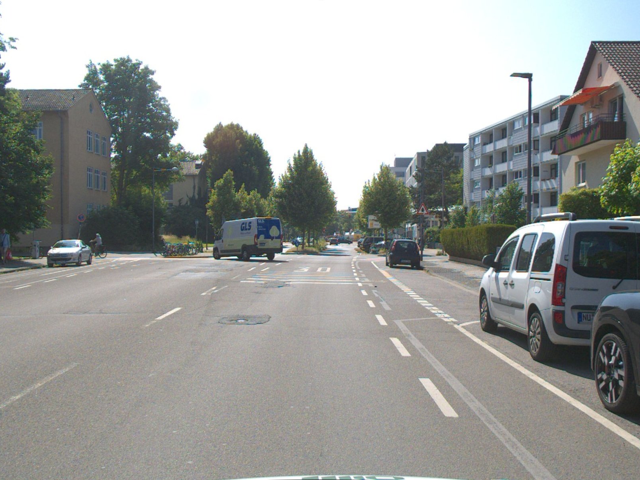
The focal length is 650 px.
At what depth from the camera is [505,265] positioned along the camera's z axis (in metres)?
10.5

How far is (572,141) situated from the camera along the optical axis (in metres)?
36.7

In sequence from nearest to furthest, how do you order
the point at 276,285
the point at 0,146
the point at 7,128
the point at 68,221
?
the point at 276,285
the point at 0,146
the point at 7,128
the point at 68,221

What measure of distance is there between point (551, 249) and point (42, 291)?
46.6 ft

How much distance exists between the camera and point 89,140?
65.8 meters

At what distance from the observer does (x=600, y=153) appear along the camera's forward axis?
36.0 meters

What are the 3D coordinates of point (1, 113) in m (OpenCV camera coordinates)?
(-18.13, -6.84, 36.66)

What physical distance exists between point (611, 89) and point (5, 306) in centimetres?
3146

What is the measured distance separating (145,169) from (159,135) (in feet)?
12.8

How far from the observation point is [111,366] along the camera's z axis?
299 inches

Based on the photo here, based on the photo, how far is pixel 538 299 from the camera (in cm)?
840

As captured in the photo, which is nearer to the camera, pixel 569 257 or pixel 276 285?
pixel 569 257

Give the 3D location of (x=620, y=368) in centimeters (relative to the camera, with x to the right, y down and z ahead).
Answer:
(270, 110, 583)

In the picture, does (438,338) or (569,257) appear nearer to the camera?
(569,257)

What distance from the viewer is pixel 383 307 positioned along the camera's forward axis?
1434 centimetres

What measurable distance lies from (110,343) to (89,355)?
907 millimetres

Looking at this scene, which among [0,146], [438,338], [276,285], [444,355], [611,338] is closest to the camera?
[611,338]

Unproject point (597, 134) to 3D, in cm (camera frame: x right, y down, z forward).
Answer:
(1418, -514, 3301)

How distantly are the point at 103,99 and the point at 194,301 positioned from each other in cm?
6458

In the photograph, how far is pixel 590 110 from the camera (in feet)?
124

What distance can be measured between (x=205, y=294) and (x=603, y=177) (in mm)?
11219

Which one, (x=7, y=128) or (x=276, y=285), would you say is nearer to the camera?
(x=276, y=285)

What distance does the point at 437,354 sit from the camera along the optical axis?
8.70 meters
